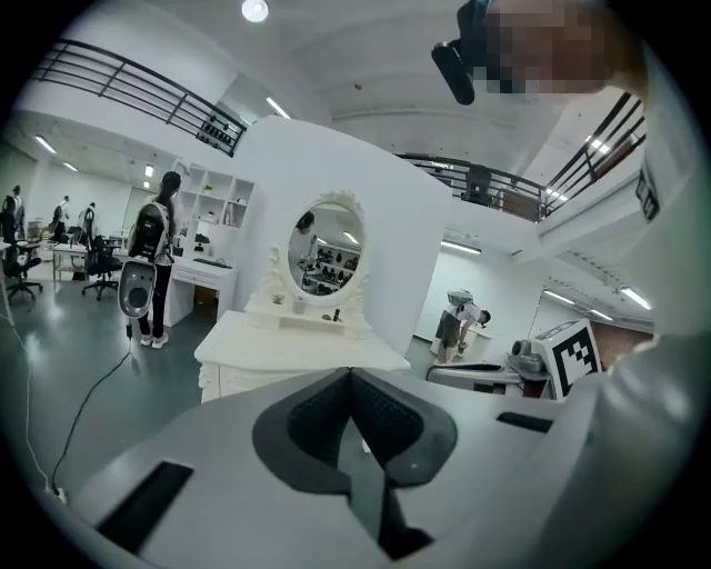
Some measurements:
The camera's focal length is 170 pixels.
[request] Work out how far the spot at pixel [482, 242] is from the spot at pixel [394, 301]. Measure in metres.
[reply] 3.2
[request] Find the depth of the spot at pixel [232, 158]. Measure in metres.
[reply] 2.6
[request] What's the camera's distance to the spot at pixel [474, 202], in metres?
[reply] 2.5
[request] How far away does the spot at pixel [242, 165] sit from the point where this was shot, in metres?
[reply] 2.3
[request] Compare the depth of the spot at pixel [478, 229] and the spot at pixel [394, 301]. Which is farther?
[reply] spot at pixel [478, 229]
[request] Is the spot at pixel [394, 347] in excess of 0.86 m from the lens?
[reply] yes
